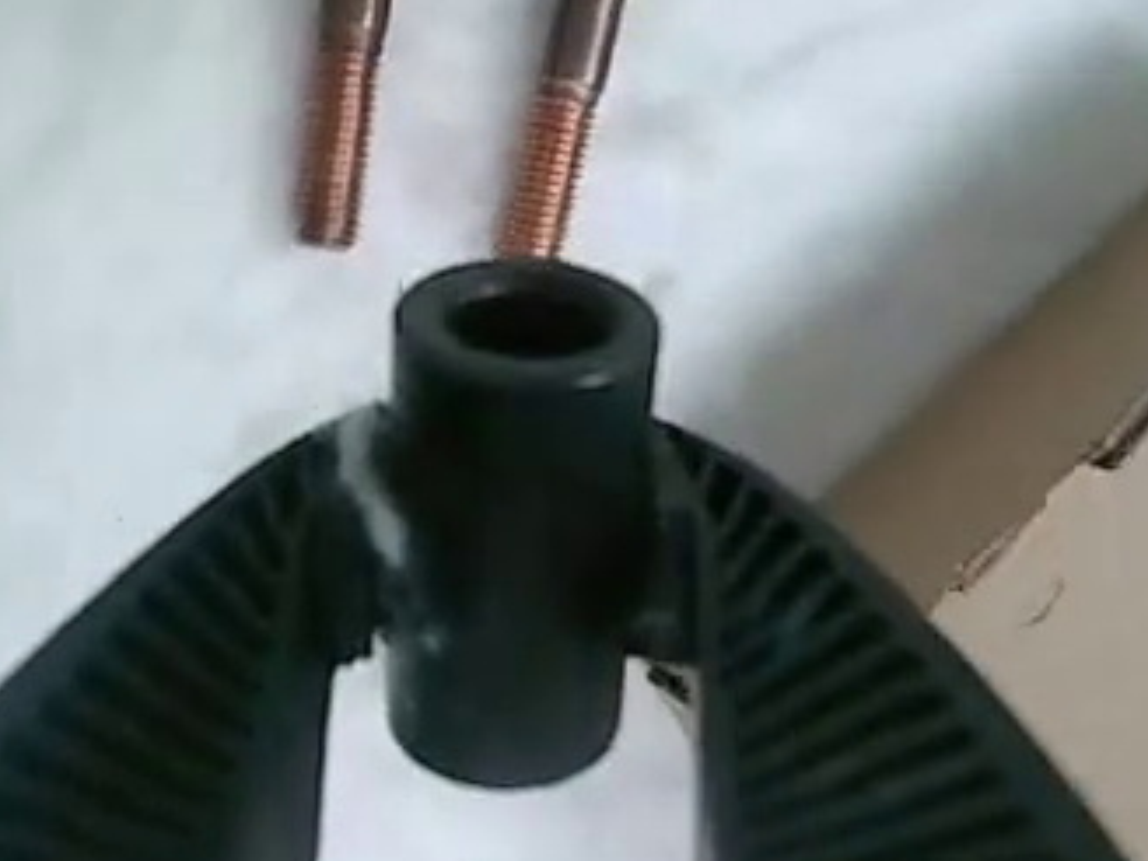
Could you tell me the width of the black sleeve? 2.3 cm
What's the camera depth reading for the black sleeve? 11.5 cm
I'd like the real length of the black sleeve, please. 4.1 cm
